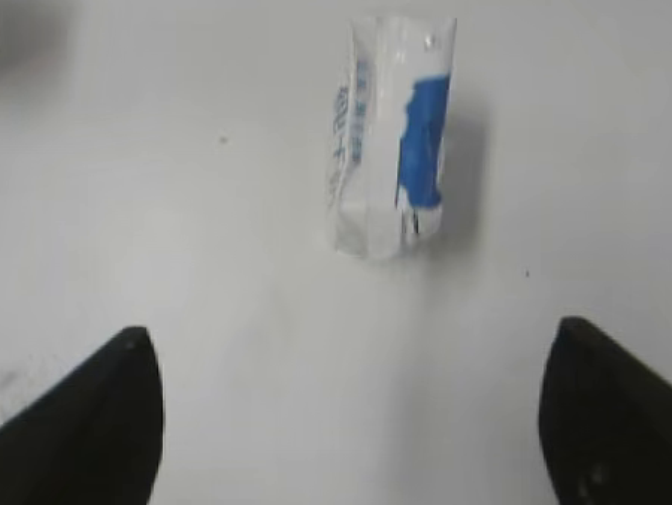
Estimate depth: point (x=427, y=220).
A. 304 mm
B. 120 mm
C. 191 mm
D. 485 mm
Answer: C. 191 mm
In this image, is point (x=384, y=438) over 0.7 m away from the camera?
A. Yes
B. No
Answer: B. No
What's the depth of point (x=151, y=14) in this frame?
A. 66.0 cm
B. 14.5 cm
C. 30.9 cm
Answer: C. 30.9 cm
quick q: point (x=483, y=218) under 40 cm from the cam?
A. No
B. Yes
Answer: B. Yes
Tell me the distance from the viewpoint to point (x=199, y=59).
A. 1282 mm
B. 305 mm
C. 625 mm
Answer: B. 305 mm
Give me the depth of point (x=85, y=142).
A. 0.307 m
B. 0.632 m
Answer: A. 0.307 m
